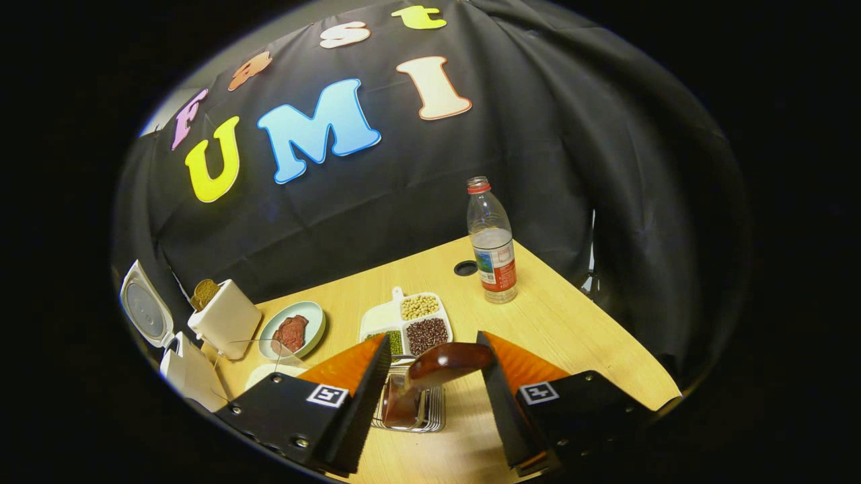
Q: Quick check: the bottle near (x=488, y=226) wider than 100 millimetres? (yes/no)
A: no
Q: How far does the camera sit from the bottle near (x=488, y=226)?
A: 26.9 centimetres
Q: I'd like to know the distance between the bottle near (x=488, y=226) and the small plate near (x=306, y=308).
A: 47.8 centimetres
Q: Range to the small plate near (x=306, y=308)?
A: 45.8 centimetres
